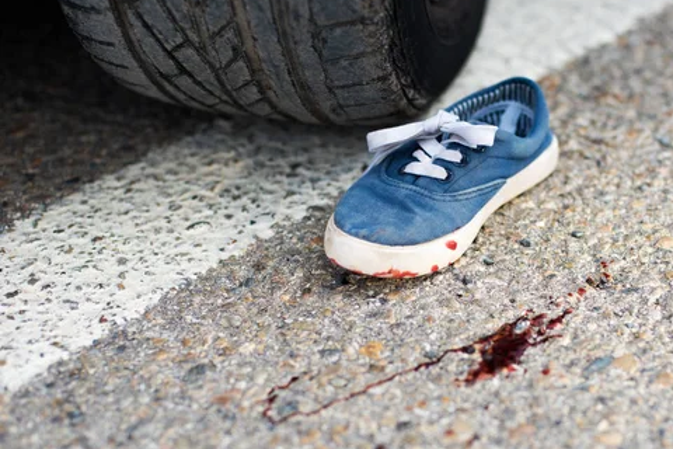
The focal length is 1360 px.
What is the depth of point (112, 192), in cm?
87.0
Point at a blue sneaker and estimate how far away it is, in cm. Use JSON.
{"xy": [442, 181], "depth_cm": 80.6}
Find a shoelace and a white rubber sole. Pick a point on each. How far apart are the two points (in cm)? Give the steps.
Shoelace: pixel (431, 142), depth ≈ 82.2 cm
White rubber sole: pixel (436, 247), depth ≈ 78.2 cm
Offset across the image ≈ 6.2 cm
Depth offset = 82.2 − 78.2 = 4.0 cm
Distance = √(offset across the image² + depth offset²) = √(6.2² + 4.0²) = 7.4 cm
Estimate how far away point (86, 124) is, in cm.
94.0
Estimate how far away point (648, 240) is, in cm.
82.4
